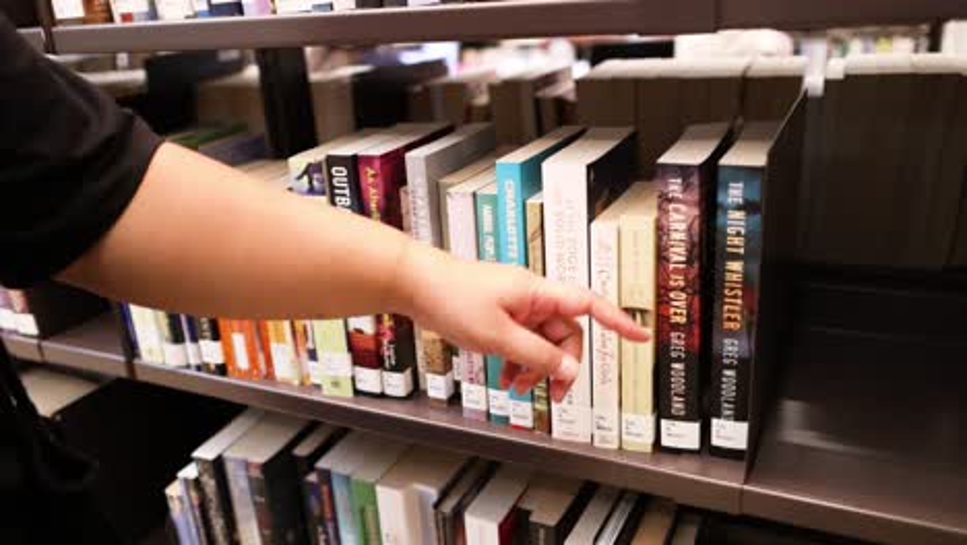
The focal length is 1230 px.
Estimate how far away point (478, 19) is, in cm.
97.6
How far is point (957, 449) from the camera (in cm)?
104.1
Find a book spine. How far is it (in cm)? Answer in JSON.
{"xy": [734, 308], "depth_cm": 98.3}
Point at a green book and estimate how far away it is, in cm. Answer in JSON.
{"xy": [492, 257], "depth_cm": 108.3}
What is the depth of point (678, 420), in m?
1.035
